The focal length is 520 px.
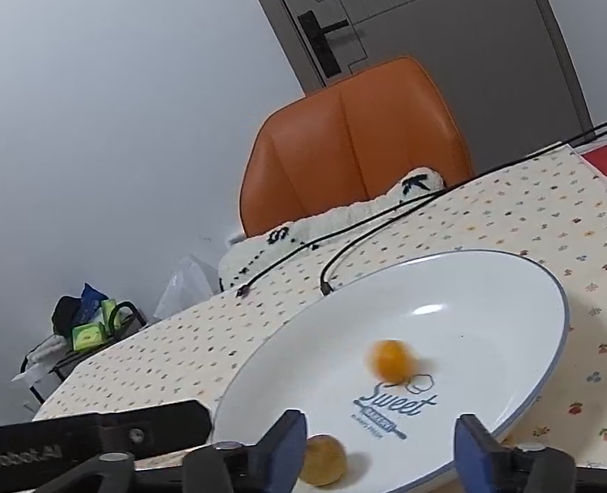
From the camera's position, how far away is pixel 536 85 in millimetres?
1589

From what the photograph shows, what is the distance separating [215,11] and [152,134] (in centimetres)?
48.9

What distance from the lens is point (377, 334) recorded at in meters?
0.339

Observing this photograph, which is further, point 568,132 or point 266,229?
point 568,132

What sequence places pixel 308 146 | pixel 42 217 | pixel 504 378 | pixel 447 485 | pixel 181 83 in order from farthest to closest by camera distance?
1. pixel 42 217
2. pixel 181 83
3. pixel 308 146
4. pixel 504 378
5. pixel 447 485

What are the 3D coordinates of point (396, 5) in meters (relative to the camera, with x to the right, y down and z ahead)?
(0.278, -0.793, 1.562)

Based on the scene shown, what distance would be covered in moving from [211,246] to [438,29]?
3.664 ft

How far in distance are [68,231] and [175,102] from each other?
0.705 meters

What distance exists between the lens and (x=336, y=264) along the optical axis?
1.750 ft

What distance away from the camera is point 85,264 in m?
2.040

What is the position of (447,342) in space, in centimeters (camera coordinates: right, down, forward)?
(8.6, 5.7, 30.0)

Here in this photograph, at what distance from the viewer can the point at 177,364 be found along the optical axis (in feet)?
1.664

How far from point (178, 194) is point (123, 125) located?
1.103 ft

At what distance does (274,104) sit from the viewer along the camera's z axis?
68.59 inches

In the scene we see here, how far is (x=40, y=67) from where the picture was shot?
5.792ft

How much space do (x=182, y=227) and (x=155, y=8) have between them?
81.7 centimetres

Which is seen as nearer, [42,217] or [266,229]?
[266,229]

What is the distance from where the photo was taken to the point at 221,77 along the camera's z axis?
172.7 centimetres

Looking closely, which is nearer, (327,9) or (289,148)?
(289,148)

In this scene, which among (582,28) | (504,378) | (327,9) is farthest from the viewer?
(327,9)

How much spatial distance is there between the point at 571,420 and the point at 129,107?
6.104ft

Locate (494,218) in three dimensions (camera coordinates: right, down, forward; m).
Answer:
(0.169, -0.027, 0.445)

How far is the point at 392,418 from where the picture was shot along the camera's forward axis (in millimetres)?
267
